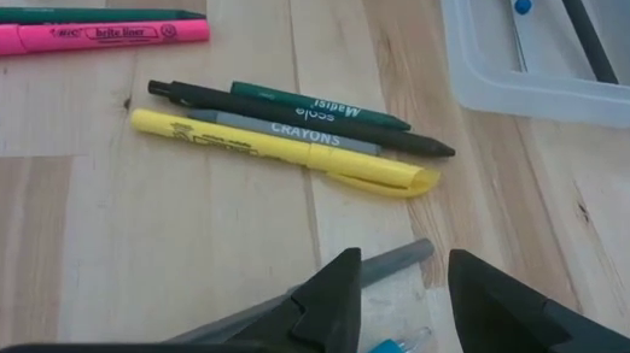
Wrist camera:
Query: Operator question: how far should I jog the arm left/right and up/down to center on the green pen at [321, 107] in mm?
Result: 34 left and 30 up
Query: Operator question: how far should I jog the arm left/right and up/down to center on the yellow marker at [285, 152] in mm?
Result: 49 left and 13 up
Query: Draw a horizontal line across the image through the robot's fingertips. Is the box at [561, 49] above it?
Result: yes
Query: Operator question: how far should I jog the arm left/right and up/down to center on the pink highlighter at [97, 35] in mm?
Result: 132 left and 62 up
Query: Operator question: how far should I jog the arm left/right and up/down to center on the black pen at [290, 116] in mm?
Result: 48 left and 27 up
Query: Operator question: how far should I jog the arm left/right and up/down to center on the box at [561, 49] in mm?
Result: 113 right and 56 up
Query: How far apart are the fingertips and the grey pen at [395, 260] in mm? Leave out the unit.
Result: 63
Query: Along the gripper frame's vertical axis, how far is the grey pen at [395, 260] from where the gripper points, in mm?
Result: 31 down
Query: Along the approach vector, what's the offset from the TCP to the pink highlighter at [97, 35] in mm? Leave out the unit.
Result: 90
